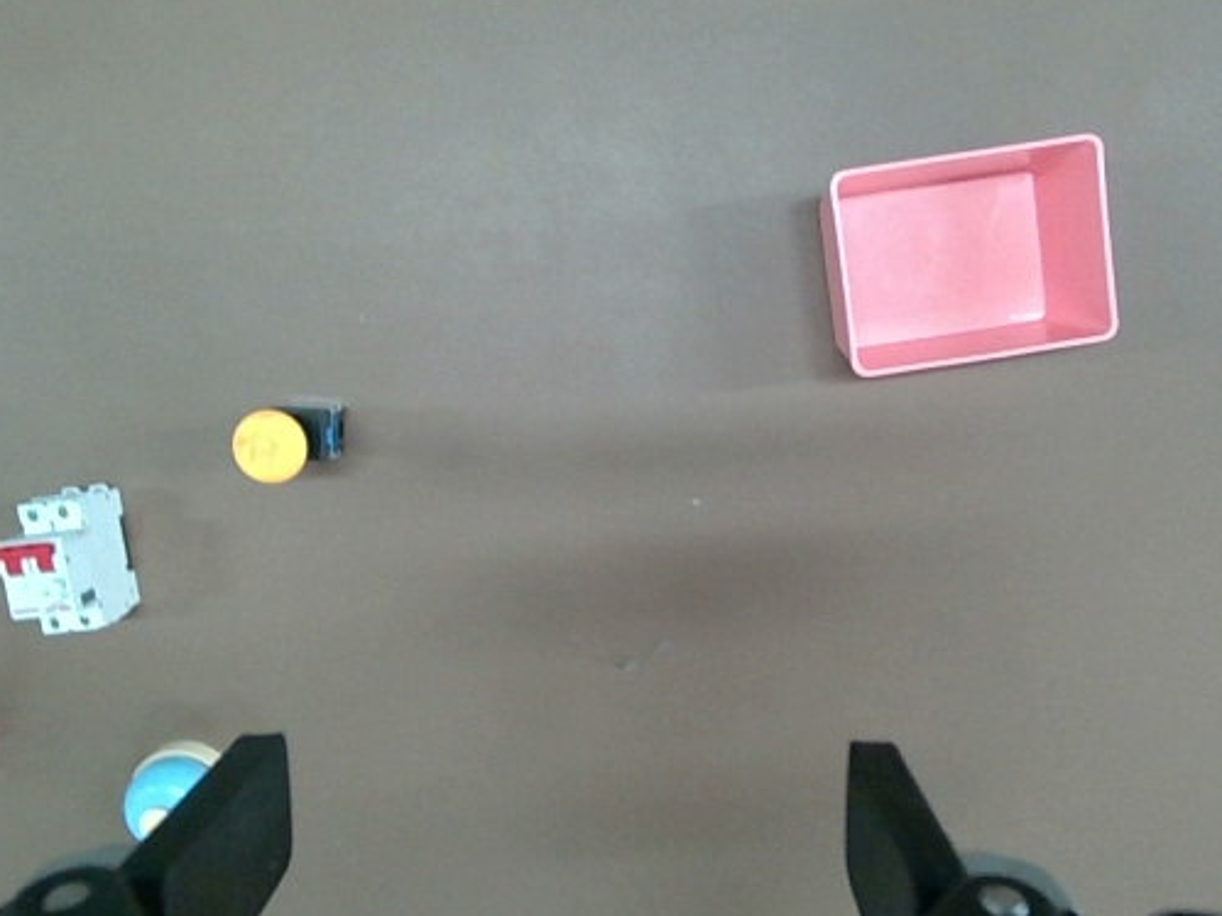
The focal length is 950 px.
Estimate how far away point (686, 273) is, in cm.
56.5
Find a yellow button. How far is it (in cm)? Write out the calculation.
Pixel: (268, 442)
Edges: (233, 446), (307, 446)
Span in pixels = 307 - 233 = 74 px
Physical span ≈ 3.9 cm
Depth = focal length × physical span / span in pixels = 950 × 3.9 / 74 = 50.1 cm
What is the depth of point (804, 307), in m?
0.569
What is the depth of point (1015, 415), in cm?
57.9
